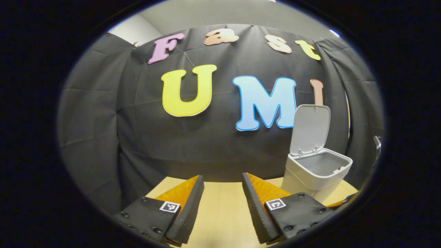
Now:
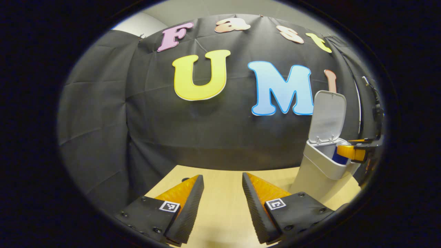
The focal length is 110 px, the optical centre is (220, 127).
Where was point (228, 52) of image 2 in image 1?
[214, 67]
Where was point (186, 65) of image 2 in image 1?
[174, 80]
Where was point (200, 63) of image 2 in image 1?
[187, 78]
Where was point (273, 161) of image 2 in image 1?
[259, 172]
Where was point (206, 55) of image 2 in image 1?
[193, 70]
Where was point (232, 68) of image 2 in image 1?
[218, 82]
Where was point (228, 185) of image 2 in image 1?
[217, 196]
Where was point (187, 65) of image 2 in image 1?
[175, 80]
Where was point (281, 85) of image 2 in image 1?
[265, 100]
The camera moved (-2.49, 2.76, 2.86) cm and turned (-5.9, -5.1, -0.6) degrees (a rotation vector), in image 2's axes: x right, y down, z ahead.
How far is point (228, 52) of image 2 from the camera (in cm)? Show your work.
In image 1: (214, 67)
Lens distortion: too large to triangulate
Depth ≈ 48.3 cm
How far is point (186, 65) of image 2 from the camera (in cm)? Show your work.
In image 1: (174, 80)
Lens distortion: too large to triangulate
Depth ≈ 53.0 cm
